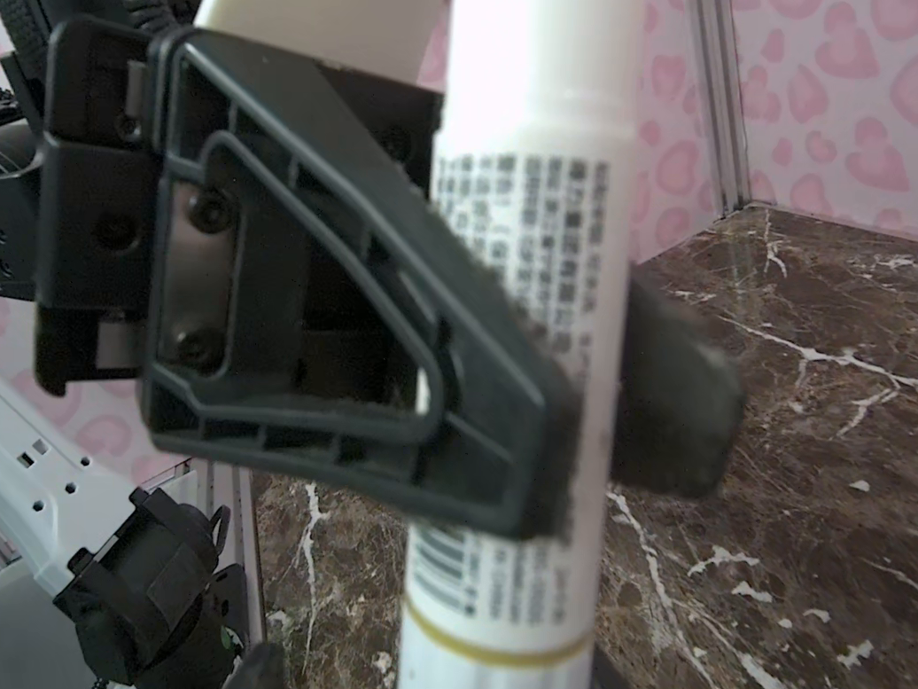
Operator: Could you estimate how far the tube @ column 532, row 193 is from the camera?
A) 65 millimetres
B) 97 millimetres
Robot: A)
Operator: how far to strafe and how far to raise or lower to aim at the tube @ column 532, row 193
A) right: 13 millimetres; up: 67 millimetres
B) right: 13 millimetres; down: 67 millimetres
Robot: A)
